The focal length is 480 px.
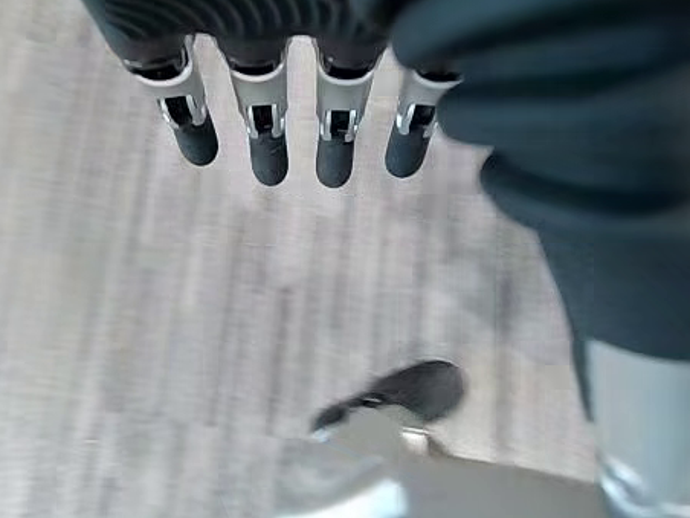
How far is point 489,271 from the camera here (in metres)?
0.582

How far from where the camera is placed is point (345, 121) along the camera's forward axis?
0.147 m

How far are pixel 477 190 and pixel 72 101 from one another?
519mm

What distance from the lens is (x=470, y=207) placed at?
594mm

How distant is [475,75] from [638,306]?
0.036 metres

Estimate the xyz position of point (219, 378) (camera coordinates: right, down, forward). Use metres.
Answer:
(-0.142, 0.134, 0.532)

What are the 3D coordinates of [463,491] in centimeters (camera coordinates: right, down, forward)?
(4.2, 8.3, 17.7)

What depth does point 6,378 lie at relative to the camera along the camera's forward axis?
514 mm

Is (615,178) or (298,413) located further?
(298,413)

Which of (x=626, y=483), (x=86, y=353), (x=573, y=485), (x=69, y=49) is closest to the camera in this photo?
(x=626, y=483)

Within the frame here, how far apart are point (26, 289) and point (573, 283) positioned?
61.5 cm

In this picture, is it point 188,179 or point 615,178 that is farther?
point 188,179

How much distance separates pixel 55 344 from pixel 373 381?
362 millimetres

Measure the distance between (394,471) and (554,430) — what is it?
43.6 cm

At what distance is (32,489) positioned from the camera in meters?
0.489

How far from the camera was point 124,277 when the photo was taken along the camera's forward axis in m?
0.545

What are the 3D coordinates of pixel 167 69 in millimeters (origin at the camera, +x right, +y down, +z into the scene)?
(-41, -44, 107)

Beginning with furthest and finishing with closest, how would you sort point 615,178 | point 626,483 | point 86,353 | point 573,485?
point 86,353 > point 573,485 > point 626,483 > point 615,178

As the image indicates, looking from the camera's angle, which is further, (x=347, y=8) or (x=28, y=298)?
(x=28, y=298)

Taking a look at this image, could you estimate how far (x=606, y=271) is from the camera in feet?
0.211

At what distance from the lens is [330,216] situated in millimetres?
578

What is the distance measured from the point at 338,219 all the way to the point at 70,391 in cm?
36.0

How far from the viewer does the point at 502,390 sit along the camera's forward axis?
0.560 metres
